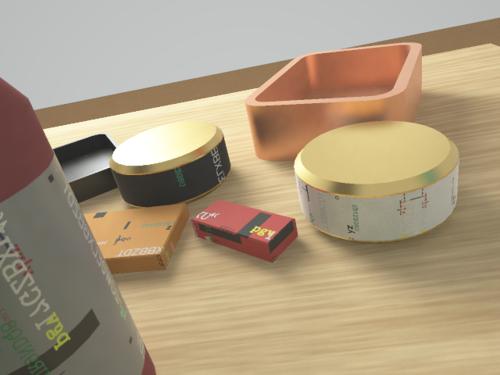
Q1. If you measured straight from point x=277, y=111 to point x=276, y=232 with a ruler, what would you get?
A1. Around 11.2 centimetres

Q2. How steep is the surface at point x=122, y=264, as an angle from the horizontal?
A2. Around 90 deg

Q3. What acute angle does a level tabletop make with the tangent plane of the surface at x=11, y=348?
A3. Around 90 deg

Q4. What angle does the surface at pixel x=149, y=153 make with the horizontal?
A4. Around 0 deg

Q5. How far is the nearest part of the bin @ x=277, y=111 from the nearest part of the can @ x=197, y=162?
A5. Around 2.3 centimetres

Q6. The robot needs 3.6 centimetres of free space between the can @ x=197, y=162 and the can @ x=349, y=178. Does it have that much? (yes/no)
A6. Yes

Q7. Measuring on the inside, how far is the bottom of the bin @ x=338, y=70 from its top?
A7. Around 3.6 centimetres

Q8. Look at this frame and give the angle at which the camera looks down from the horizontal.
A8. Around 28 deg

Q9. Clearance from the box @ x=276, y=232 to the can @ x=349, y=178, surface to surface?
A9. Around 0.9 centimetres

